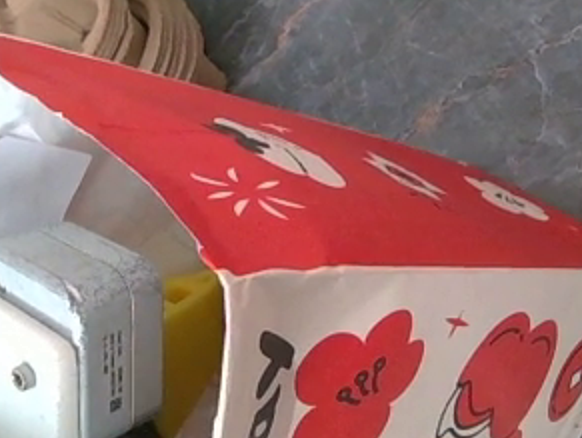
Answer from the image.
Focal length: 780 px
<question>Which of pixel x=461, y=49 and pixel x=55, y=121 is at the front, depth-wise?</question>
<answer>pixel x=55, y=121</answer>
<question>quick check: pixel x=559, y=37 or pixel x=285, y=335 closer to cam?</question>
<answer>pixel x=285, y=335</answer>
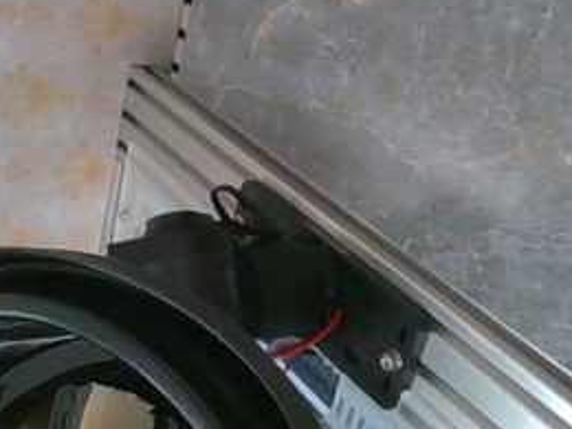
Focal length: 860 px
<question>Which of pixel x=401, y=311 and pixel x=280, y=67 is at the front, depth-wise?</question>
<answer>pixel x=401, y=311</answer>
